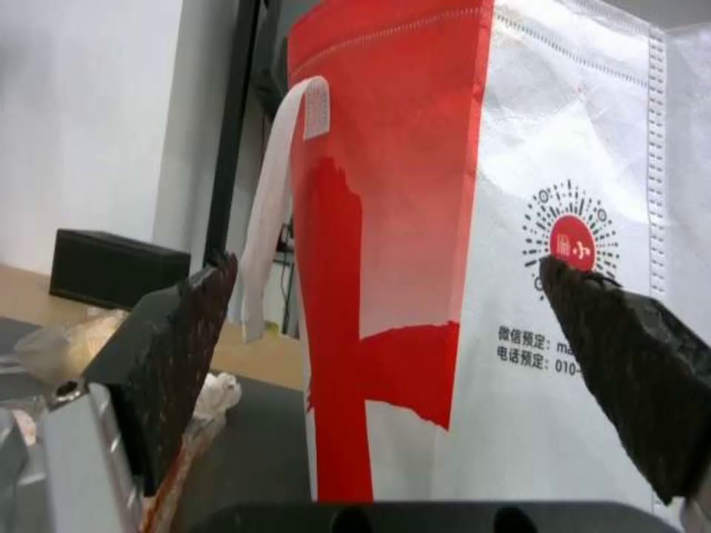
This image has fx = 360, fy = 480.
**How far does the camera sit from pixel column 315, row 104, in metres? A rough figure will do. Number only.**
0.20

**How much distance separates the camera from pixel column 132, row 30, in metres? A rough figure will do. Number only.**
0.76

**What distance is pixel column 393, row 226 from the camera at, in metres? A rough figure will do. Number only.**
0.17

